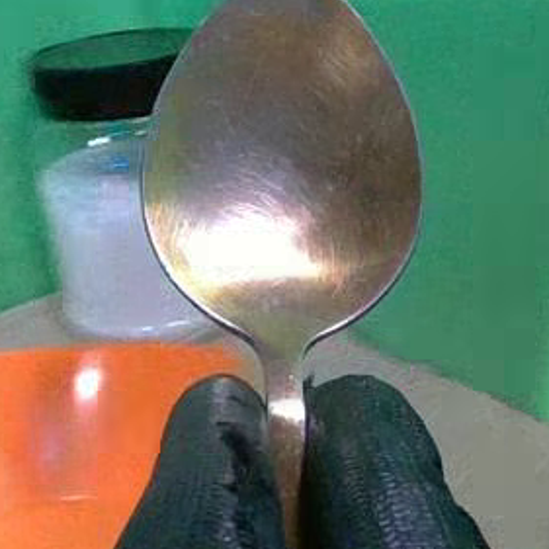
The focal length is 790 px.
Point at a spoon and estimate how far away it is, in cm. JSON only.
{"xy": [282, 188], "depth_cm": 12.0}
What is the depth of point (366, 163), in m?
0.120
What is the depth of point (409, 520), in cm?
6.7
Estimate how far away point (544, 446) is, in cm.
35.2
